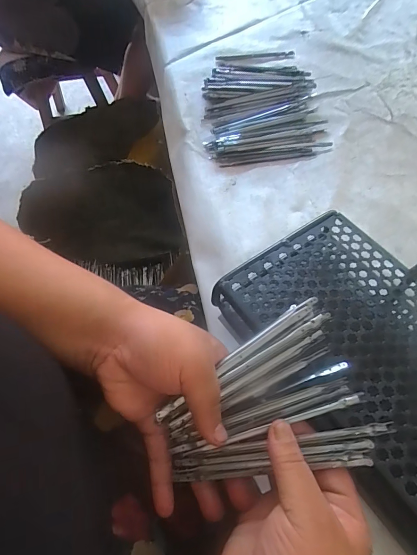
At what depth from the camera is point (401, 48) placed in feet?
1.960

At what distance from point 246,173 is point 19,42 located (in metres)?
0.763

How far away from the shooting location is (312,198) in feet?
1.459

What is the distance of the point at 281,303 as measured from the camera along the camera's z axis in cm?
28.5

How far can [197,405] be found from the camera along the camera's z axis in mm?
227

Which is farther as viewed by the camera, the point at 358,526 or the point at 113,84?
the point at 113,84

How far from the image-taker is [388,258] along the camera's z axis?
1.016ft

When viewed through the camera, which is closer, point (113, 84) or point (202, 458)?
point (202, 458)

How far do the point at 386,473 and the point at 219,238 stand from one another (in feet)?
0.919

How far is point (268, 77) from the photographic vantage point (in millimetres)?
541

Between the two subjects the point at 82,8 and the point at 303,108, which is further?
the point at 82,8

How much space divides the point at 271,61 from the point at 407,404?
0.558 meters

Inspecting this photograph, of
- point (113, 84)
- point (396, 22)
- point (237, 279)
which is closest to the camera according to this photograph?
point (237, 279)

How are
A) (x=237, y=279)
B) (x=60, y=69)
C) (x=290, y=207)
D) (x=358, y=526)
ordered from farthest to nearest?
(x=60, y=69) > (x=290, y=207) > (x=237, y=279) > (x=358, y=526)

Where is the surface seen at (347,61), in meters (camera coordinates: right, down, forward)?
(0.236, -0.366, 0.587)

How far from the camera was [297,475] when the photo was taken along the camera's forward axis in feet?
0.669

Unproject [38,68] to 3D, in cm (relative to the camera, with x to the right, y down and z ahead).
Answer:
(-43.7, -53.8, 89.3)

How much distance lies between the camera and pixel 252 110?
50.8 centimetres

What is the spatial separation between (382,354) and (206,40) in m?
0.601

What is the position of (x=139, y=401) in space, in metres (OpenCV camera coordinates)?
(-0.049, 0.088, 0.247)

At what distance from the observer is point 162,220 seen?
915mm

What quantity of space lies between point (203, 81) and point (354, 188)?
0.973ft

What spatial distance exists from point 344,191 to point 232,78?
0.856 ft
